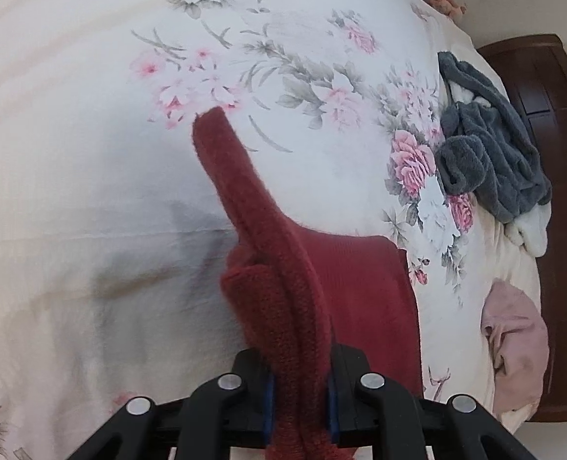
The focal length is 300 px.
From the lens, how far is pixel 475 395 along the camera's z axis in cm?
56.4

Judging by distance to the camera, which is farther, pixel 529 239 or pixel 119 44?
pixel 529 239

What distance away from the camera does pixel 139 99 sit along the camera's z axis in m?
0.291

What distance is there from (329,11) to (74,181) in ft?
1.858

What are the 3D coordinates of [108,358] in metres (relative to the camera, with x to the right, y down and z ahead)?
(-0.159, 0.112, 0.219)

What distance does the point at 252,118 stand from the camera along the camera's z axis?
371mm

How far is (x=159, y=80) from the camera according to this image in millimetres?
308

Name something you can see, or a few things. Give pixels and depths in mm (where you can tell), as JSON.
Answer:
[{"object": "dark red knitted garment", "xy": [295, 305], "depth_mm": 89}, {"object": "floral bedsheet", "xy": [55, 110]}, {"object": "grey fluffy garment", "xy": [486, 149], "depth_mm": 604}]

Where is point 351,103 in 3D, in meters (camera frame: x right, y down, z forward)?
(0.116, -0.220, 0.480)

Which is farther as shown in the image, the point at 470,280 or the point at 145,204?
the point at 470,280

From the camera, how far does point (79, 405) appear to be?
18.6 centimetres

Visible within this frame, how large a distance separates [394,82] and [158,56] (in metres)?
0.475

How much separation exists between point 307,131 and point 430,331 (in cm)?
40.0

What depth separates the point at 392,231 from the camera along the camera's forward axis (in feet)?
1.535

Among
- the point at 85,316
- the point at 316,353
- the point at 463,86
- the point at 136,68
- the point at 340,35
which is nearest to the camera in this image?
the point at 316,353

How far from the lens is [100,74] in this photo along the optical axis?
0.262 metres

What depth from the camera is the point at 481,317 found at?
0.622 m

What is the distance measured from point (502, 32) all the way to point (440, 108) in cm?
104.6
